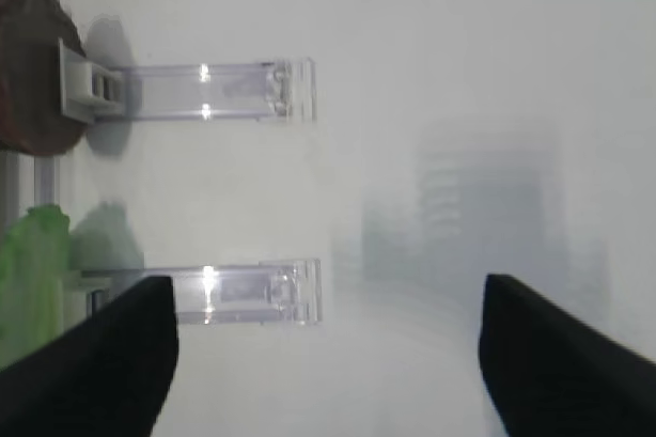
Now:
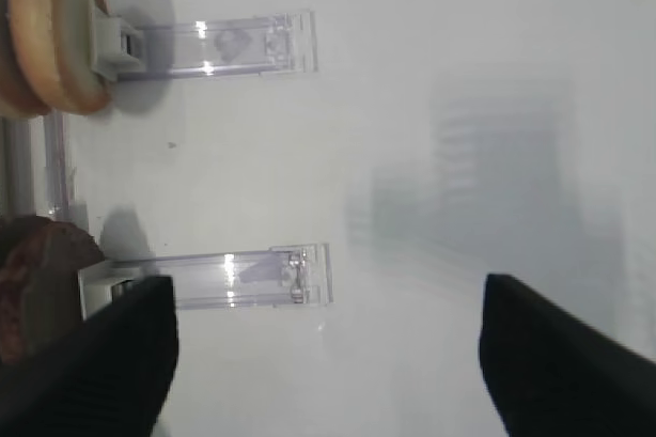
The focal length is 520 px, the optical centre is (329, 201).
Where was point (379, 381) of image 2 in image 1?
[361, 203]
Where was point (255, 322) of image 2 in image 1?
[239, 138]
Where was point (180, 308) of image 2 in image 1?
[162, 121]
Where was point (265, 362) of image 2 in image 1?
[246, 180]
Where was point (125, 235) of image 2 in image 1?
[110, 44]
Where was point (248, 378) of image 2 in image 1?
[228, 195]
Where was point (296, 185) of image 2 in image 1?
[287, 1]
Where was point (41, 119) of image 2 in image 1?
out of view
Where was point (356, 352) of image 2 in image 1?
[339, 172]
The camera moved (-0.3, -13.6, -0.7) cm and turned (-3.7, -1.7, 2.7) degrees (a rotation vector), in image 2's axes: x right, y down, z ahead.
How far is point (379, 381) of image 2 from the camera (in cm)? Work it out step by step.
Same point in image 1: (361, 203)
Lens distortion: small
With the camera's turn undone = (361, 203) rotated by (3.7, 1.7, -2.7) degrees = (376, 167)
Shift in y = 167 - 381 = -214 px
Pixels from centre = 167 - 201 = -34 px
Depth = (focal length * move down - pixels from centre * move ahead) / shift = (520 * (-13.6) - (-34) * (-0.7)) / (-214) = (-7072 - 23.8) / (-214) = -7095.8 / (-214) = 33.2 cm
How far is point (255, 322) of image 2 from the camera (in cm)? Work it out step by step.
Same point in image 1: (239, 138)
Lens distortion: small
With the camera's turn undone = (239, 138) rotated by (3.7, 1.7, -2.7) degrees = (250, 108)
Shift in y = 108 - 322 = -214 px
Pixels from centre = 108 - 201 = -93 px
Depth = (focal length * move down - pixels from centre * move ahead) / shift = (520 * (-13.6) - (-93) * (-0.7)) / (-214) = (-7072 - 65.1) / (-214) = -7137.1 / (-214) = 33.4 cm
